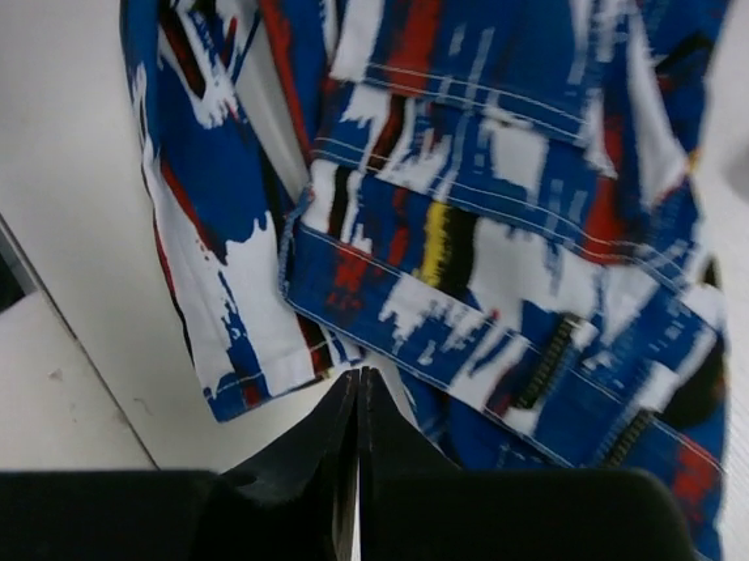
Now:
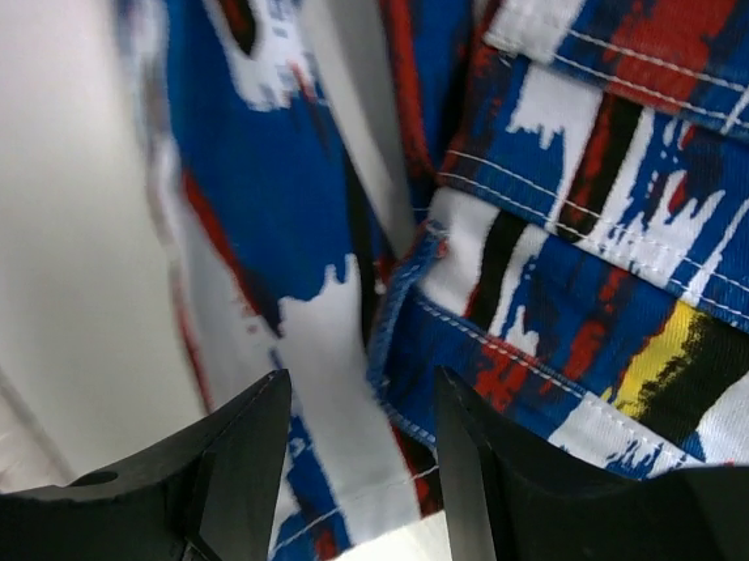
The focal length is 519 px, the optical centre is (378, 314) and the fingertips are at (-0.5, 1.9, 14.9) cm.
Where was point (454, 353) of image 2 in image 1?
[323, 256]
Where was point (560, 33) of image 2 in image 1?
[365, 65]
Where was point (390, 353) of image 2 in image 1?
[287, 264]
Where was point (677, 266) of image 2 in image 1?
[433, 181]
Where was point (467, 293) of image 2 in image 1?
[327, 218]
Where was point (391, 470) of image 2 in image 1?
[295, 346]
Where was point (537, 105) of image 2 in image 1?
[359, 105]
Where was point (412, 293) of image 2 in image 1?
[296, 224]
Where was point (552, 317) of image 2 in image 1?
[378, 228]
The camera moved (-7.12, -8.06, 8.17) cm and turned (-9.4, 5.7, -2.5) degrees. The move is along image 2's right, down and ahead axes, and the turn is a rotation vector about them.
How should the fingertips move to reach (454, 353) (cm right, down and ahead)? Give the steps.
Same point in image 1: (323, 256)
Lens distortion: small
Without the rotation = (323, 256) rotated by (9.4, -5.7, 2.5) degrees = (272, 162)
Disparity in y = 162 - 353 = -191 px
Pixels from centre = 162 - 314 = -152 px
Depth = (focal length * move down - pixels from centre * move ahead) / disparity = (519 * (-8.06) - (-152) * 8.17) / (-191) = (-4183.14 - (-1241.84)) / (-191) = -2941.3 / (-191) = 15.4 cm
Right of the camera = (x - centre x) * depth / focal length = (454 - 378) * 15.4 / 519 = 2.3 cm
Down from the camera = (y - centre y) * depth / focal length = (353 - 314) * 15.4 / 519 = 1.2 cm
From the fingertips = (right, down, depth) - fingertips = (2.3, 1.2, 15.4) - (-0.5, 1.9, 14.9) = (2.8, -0.7, 0.5) cm
Between the fingers? maybe
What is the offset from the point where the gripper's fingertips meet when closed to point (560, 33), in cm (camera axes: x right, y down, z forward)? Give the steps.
Same point in image 1: (365, 65)
Lens distortion: small
Without the rotation = (365, 65) rotated by (9.4, -5.7, 2.5) degrees = (323, -54)
Disparity in x = 323 - 560 = -237 px
Pixels from centre = 323 - 378 = -55 px
Depth = (focal length * move right - pixels from centre * move ahead) / disparity = (519 * (-7.12) - (-55) * 8.17) / (-237) = (-3695.28 - (-449.35)) / (-237) = -3245.93 / (-237) = 13.7 cm
Right of the camera = (x - centre x) * depth / focal length = (560 - 378) * 13.7 / 519 = 4.8 cm
Down from the camera = (y - centre y) * depth / focal length = (33 - 314) * 13.7 / 519 = -7.4 cm
From the fingertips = (right, down, depth) - fingertips = (4.8, -7.4, 13.7) - (-0.5, 1.9, 14.9) = (5.3, -9.3, -1.2) cm
Between the fingers? no
